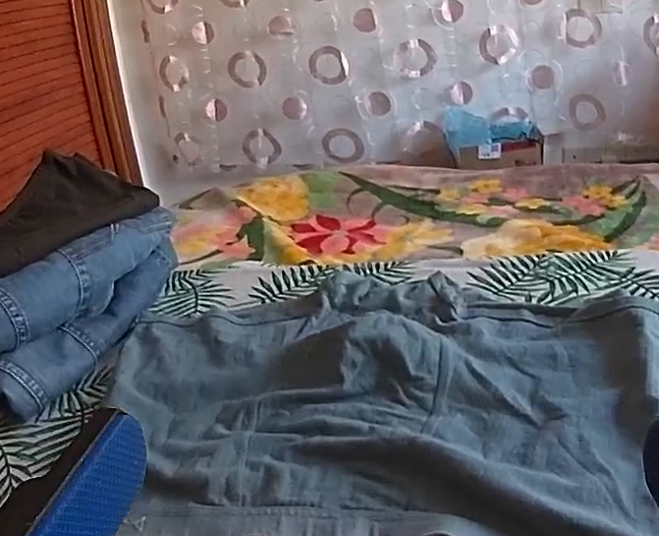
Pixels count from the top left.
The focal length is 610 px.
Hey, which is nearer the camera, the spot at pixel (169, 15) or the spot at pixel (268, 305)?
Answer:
the spot at pixel (268, 305)
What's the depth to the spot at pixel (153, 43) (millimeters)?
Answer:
The depth is 2279 millimetres.
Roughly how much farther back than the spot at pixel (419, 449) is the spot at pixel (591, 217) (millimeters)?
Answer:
Around 888 millimetres, I think.
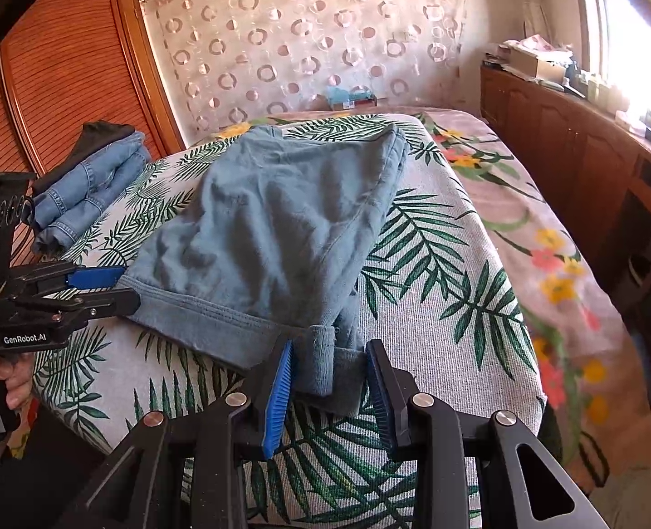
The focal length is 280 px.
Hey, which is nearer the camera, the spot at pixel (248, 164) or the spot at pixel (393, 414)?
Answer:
the spot at pixel (393, 414)
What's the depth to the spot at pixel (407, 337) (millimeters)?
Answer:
The depth is 133 millimetres.
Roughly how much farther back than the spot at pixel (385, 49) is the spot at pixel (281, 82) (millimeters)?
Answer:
Around 246 millimetres, I think.
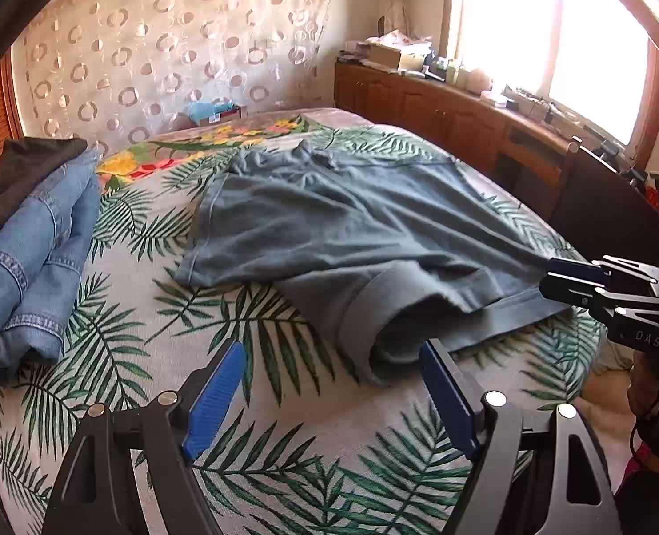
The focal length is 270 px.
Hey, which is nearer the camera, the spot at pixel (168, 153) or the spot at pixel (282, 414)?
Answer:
the spot at pixel (282, 414)
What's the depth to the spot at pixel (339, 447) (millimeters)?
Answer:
The depth is 119 millimetres.
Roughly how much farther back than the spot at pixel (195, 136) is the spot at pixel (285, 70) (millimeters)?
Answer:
Around 523 millimetres, I think.
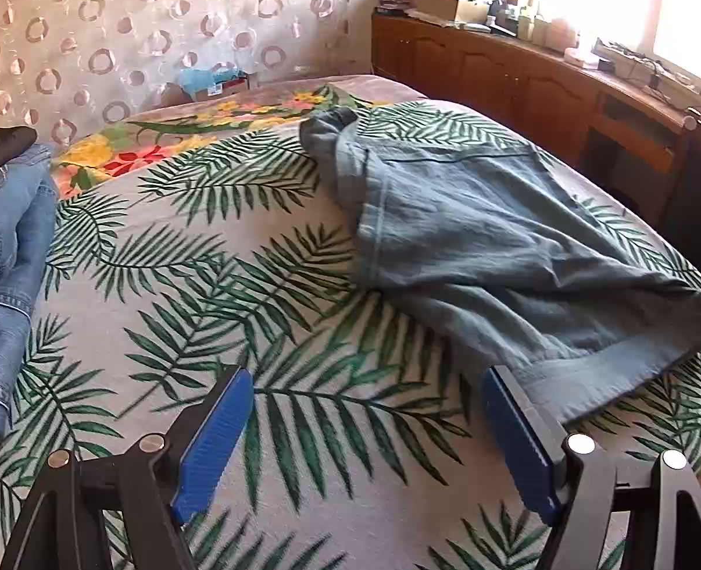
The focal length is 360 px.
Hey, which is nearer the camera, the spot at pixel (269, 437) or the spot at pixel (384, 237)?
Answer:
the spot at pixel (269, 437)
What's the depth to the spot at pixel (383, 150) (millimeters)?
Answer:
The depth is 313 millimetres.
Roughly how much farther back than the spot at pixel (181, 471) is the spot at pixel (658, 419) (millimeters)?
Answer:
Around 67 millimetres, I think.
